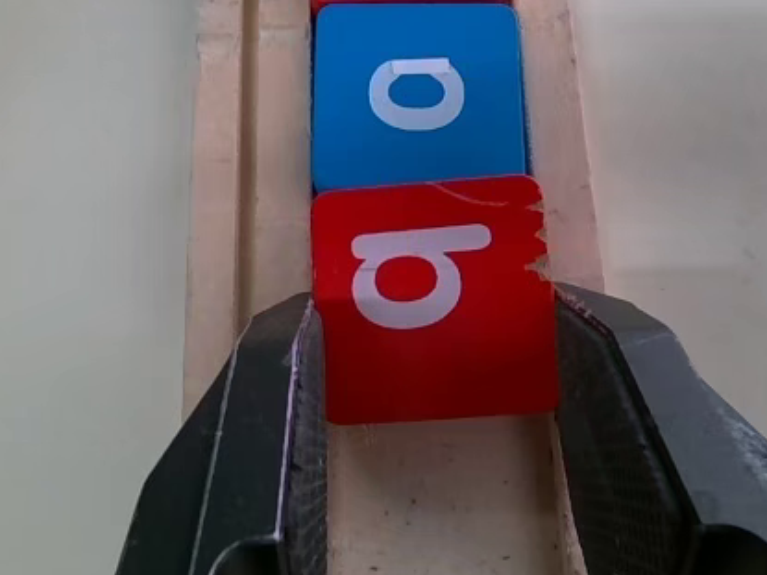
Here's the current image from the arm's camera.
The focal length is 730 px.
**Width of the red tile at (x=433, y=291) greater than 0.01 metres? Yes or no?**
yes

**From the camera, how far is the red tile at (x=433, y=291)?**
about 9.6 centimetres

